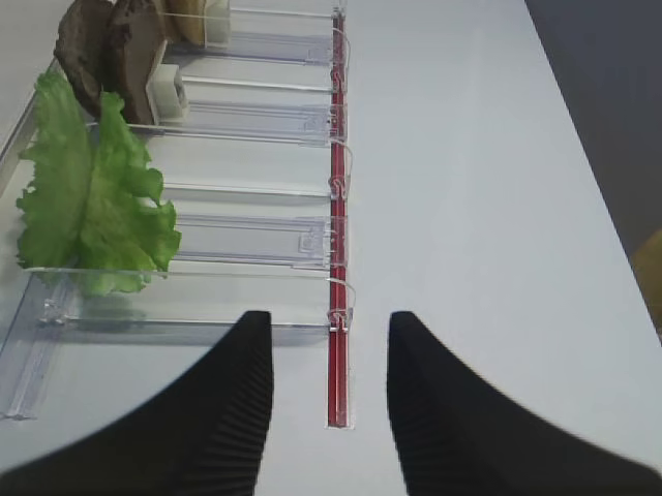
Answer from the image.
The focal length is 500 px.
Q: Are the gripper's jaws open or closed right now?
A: Open
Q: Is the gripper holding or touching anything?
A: No, there is nothing held between its two dark fingers.
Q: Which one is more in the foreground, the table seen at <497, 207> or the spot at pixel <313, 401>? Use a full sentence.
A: Of the table seen at <497, 207> and the spot at pixel <313, 401>, the shallower in depth is the spot at pixel <313, 401>.
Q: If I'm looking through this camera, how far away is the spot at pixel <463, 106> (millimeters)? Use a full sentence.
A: The picture puts the spot at pixel <463, 106> at a depth of 436 millimeters.
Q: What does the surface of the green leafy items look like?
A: Ruffled and crinkly
